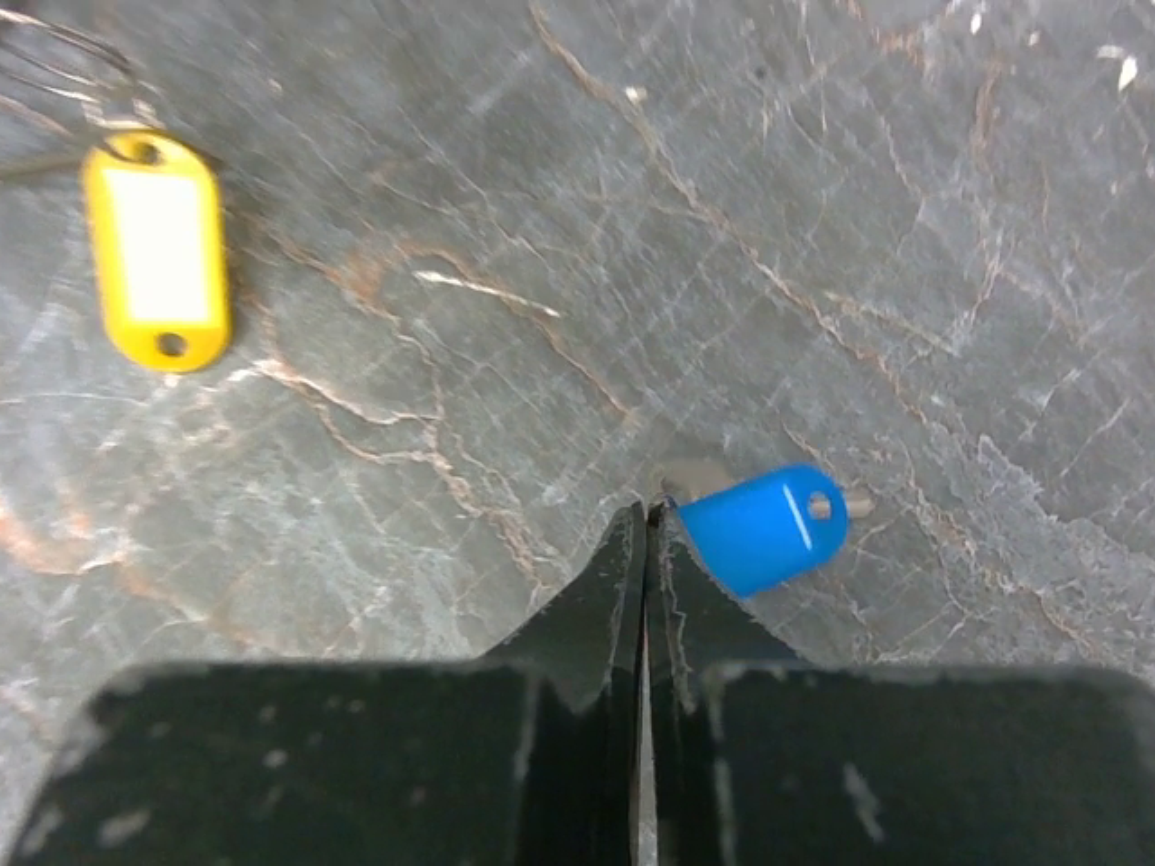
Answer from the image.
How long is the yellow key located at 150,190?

4.8 cm

